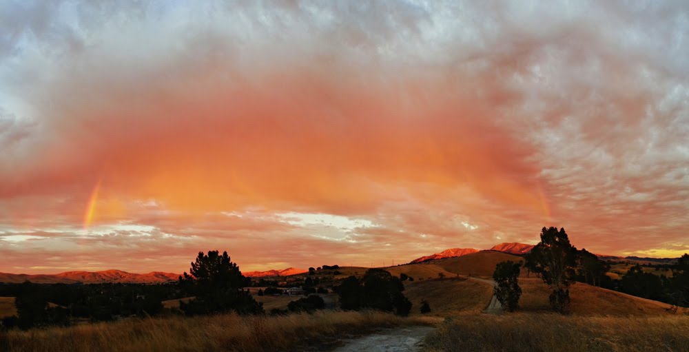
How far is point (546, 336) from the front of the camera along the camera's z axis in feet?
39.0

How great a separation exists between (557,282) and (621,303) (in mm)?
19420

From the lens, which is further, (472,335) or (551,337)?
(472,335)

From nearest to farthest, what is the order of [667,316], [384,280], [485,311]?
[667,316]
[384,280]
[485,311]

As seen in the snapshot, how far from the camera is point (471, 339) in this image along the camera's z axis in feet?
42.2

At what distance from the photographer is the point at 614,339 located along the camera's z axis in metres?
10.9

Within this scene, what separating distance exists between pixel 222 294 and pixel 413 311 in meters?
46.8

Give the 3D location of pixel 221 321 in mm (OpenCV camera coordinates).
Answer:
(-4835, 5716, 14836)

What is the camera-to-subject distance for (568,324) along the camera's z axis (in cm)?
1460

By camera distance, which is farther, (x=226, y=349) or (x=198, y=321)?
(x=198, y=321)

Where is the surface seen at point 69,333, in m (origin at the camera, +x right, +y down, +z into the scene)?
(-9.03, 5.16, 12.41)

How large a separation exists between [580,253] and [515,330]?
48239mm

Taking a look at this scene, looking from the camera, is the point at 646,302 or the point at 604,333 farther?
the point at 646,302

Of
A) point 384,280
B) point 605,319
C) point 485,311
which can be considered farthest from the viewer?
point 485,311

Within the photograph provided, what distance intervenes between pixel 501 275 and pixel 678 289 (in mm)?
27218

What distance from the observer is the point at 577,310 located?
58.0 meters

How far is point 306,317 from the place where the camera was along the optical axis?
1892 centimetres

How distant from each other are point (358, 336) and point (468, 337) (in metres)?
5.18

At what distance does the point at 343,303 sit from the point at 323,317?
28.3 metres

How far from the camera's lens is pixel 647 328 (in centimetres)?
1275

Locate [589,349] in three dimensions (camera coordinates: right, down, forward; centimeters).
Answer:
(658, 466, 1013)

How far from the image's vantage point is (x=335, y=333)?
55.6 ft

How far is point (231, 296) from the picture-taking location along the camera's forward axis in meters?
31.6
